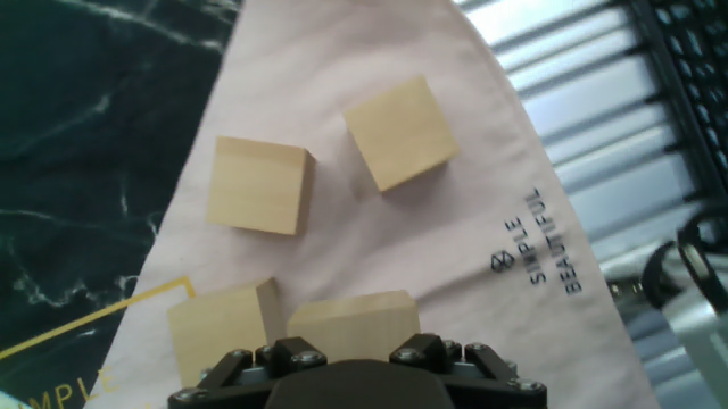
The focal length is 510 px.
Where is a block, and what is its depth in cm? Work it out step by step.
Location: (398, 124)
Edge pixels: (361, 153), (442, 113)
Span in the image = √((442 − 361)² + (153 − 113)²) = 90 px
Physical span ≈ 5.9 cm
Distance from the camera = focal length × physical span / span in the image = 510 × 5.9 / 90 = 33.4 cm
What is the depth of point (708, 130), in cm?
37.4
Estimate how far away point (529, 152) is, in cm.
38.9
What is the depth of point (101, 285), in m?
0.40
